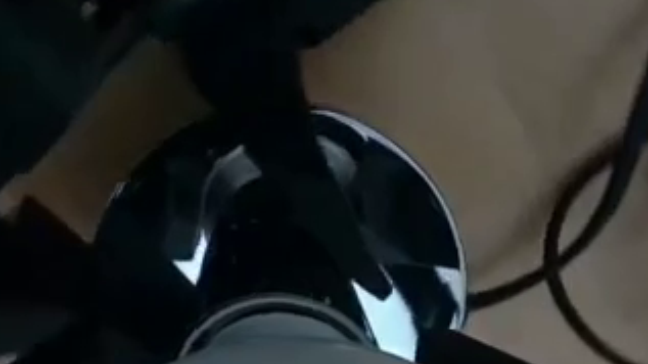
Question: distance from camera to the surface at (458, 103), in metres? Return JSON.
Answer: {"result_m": 0.203}

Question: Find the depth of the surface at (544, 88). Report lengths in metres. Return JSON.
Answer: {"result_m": 0.204}

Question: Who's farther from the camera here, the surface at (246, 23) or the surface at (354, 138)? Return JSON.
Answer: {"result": "surface at (354, 138)"}

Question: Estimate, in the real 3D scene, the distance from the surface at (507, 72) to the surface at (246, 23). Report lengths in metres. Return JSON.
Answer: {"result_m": 0.082}

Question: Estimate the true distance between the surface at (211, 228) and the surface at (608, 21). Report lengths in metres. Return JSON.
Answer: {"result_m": 0.123}

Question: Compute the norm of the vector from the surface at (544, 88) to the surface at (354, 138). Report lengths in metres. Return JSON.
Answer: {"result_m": 0.055}

